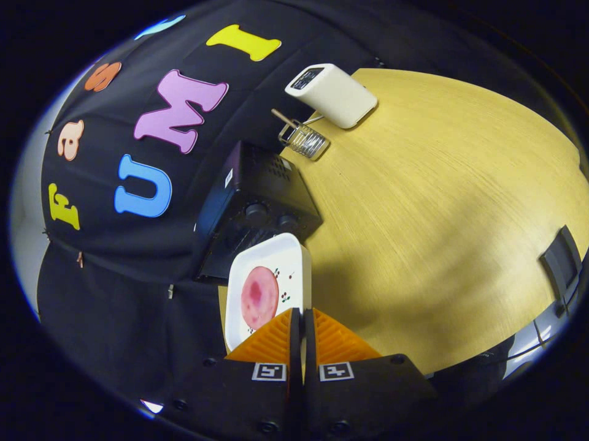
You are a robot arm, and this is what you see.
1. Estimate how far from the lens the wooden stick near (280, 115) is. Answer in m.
That's 0.483 meters.
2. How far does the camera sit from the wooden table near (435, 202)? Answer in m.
It's 0.229 meters away.
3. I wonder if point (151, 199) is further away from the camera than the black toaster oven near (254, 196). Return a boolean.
true
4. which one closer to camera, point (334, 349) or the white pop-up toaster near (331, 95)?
Pretty sure it's point (334, 349).
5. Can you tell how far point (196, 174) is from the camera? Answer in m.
Around 0.779 meters.
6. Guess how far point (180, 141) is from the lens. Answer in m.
It's about 0.660 meters away.
